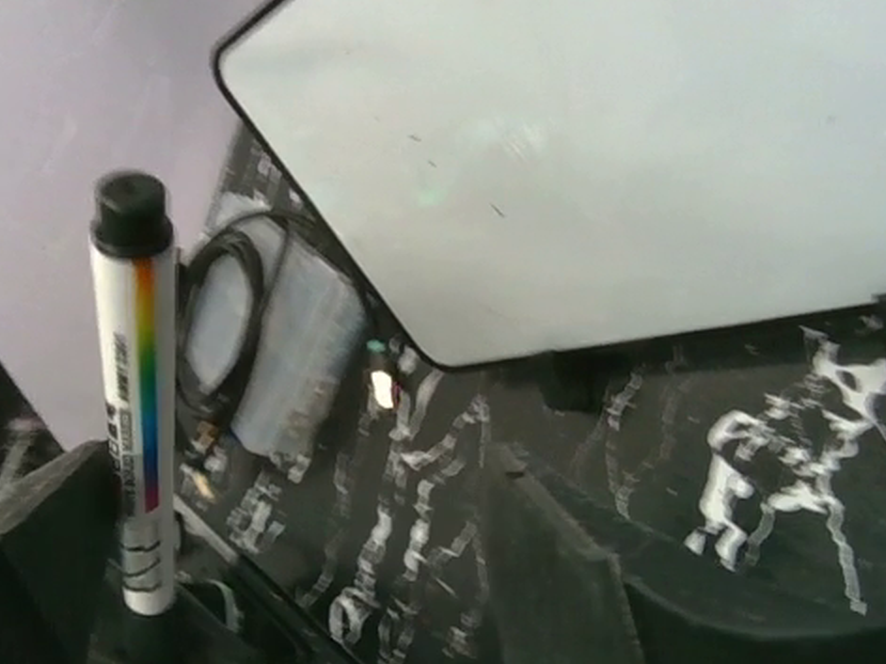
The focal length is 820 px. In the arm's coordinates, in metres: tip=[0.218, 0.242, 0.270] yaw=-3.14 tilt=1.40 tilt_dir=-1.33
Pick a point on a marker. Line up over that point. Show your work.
Marker: at (130, 228)
Where the gripper would land: (867, 577)
Error right in the image ≈ 0.036 m (measured in the arm's xy plane; from this camera angle, the point appears left of the landing spot)
Error up in the image ≈ 0.012 m
Image right, in the arm's axes = (cos(yaw), sin(yaw)) = (cos(-3.14), sin(-3.14)) = (-1.000, -0.002)
Image up, in the arm's axes = (-sin(yaw), cos(yaw)) = (0.002, -1.000)
Move = error right * image right + error up * image up = 0.036 * (-1.000, -0.002) + 0.012 * (0.002, -1.000) = (-0.036, -0.012) m
New position = tip + move = (0.218, 0.242) + (-0.036, -0.012) = (0.182, 0.230) m
Distance to move = sqrt((-0.036)^2 + (-0.012)^2) = 0.038 m
Lined up before the move (within 0.02 m)? 0.038 >= 0.02, so no
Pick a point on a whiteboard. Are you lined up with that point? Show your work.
Whiteboard: at (640, 121)
Where the gripper would land: (867, 577)
Error right in the image ≈ 0.002 m
Error up in the image ≈ 0.150 m
Image right, in the arm's axes = (cos(yaw), sin(yaw)) = (cos(-3.14), sin(-3.14)) = (-1.000, -0.002)
Image up, in the arm's axes = (-sin(yaw), cos(yaw)) = (0.002, -1.000)
Move = error right * image right + error up * image up = 0.002 * (-1.000, -0.002) + 0.150 * (0.002, -1.000) = (-0.002, -0.150) m
New position = tip + move = (0.218, 0.242) + (-0.002, -0.150) = (0.216, 0.092) m
Distance to move = sqrt((-0.002)^2 + (-0.150)^2) = 0.150 m
Lined up (within 0.02 m)? 0.150 >= 0.02, so no
